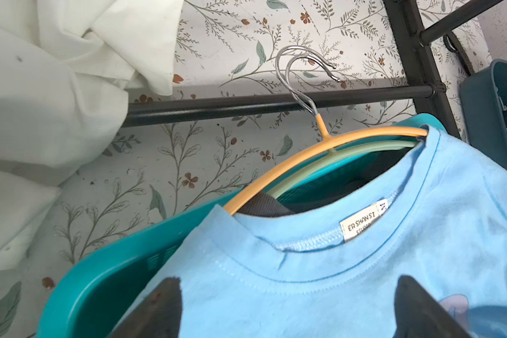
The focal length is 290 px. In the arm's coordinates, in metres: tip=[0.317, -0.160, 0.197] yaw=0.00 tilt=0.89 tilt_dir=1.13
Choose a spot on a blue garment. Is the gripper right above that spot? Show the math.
Blue garment: pixel (287, 320)
Where the gripper would land: (235, 268)
Gap right in the picture ≈ 0.035 m
Gap up in the picture ≈ -0.028 m
Picture right, in the arm's axes = (cos(yaw), sin(yaw)) = (cos(0.00), sin(0.00)) = (1.000, 0.000)
Picture up, in the arm's axes = (-sin(yaw), cos(yaw)) = (0.000, 1.000)
Move = gap right × picture right + gap up × picture up = 0.035 × (1.000, 0.000) + (-0.028) × (0.000, 1.000) = (0.035, -0.028) m
Goal = tip + move = (0.317, -0.160) + (0.035, -0.028) = (0.352, -0.188) m
Distance to move = √(0.035² + (-0.028)²) = 0.045 m
Lined up (within 0.02 m)? 0.045 ≥ 0.02, so no
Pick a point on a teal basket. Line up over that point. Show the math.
Teal basket: pixel (93, 295)
Where the gripper would land: (235, 268)
Gap right in the picture ≈ -0.062 m
Gap up in the picture ≈ -0.010 m
Picture right, in the arm's axes = (cos(yaw), sin(yaw)) = (cos(0.00), sin(0.00)) = (1.000, 0.000)
Picture up, in the arm's axes = (-sin(yaw), cos(yaw)) = (0.000, 1.000)
Move = gap right × picture right + gap up × picture up = -0.062 × (1.000, 0.000) + (-0.010) × (0.000, 1.000) = (-0.062, -0.010) m
Goal = tip + move = (0.317, -0.160) + (-0.062, -0.010) = (0.255, -0.170) m
Distance to move = √((-0.062)² + (-0.010)²) = 0.063 m
Lined up to begin with (within 0.02 m)? 0.063 ≥ 0.02, so no
